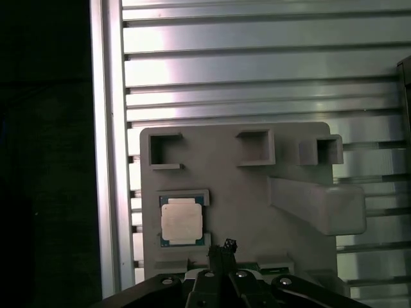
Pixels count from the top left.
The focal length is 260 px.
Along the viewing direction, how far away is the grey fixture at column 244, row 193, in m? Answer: 0.287 m.
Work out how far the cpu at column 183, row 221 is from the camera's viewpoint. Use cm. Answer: 27.0 cm.
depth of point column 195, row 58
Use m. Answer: 0.298 m.
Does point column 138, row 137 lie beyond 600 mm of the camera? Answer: No.
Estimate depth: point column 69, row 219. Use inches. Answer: 43.6 in.
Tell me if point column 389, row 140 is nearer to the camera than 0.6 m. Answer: Yes.
